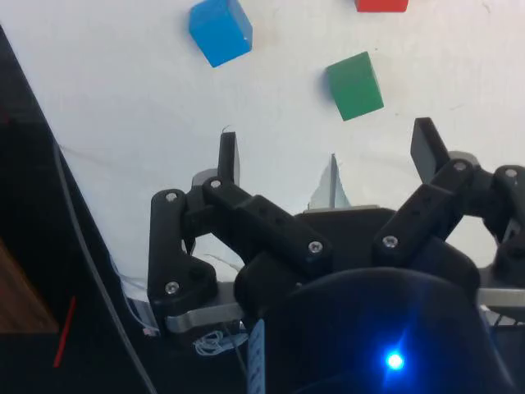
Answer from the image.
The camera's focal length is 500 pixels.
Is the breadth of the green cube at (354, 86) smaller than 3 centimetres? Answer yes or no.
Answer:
no
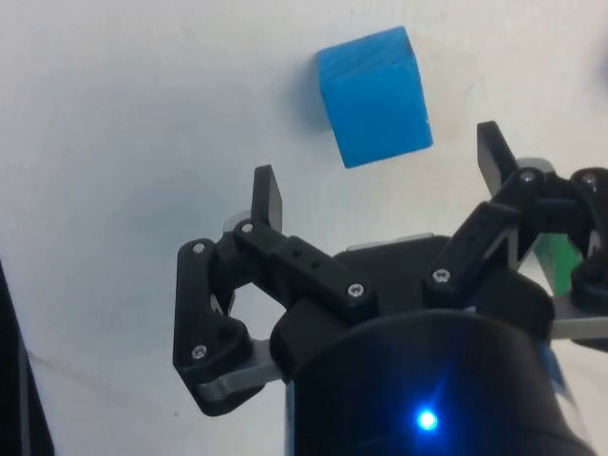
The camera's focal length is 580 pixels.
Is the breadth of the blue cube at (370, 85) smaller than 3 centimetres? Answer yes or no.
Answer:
no
